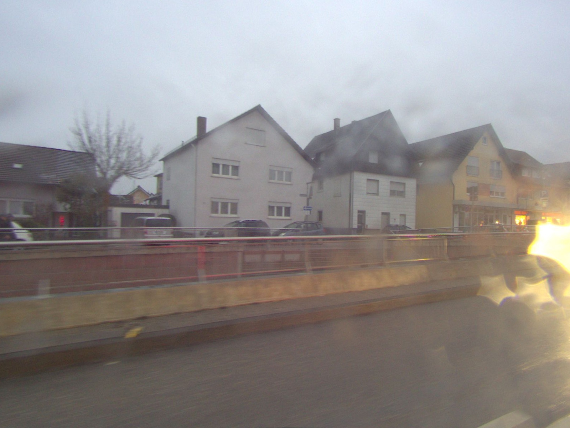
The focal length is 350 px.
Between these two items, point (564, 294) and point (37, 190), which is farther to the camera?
point (37, 190)

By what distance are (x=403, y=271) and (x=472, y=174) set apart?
3792 cm

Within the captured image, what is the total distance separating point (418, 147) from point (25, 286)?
4538 centimetres

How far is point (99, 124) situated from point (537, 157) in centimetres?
3227

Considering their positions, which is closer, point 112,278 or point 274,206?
point 112,278

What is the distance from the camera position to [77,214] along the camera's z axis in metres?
31.6

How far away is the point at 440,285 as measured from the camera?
7.22 metres

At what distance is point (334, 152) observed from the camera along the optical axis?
37054mm

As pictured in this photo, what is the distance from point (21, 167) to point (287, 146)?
70.5 ft

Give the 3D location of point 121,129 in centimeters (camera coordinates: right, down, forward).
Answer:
(-700, -346, 1515)

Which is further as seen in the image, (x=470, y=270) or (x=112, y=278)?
(x=112, y=278)

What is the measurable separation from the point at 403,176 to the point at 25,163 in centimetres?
3479

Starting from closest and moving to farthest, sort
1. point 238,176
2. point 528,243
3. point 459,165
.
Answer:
point 528,243, point 238,176, point 459,165

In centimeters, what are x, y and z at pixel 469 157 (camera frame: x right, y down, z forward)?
(2114, -623, 3988)

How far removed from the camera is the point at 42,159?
99.6 feet

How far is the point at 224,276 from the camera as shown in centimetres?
1437

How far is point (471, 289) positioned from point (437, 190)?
116ft

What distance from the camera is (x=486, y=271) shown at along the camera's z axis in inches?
345

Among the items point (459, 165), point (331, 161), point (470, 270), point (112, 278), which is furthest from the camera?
point (459, 165)

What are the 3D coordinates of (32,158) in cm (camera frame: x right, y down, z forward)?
(-2130, -447, 2990)

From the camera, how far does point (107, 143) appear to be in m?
14.6

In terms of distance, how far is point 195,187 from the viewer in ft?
81.4

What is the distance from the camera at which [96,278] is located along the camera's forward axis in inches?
471
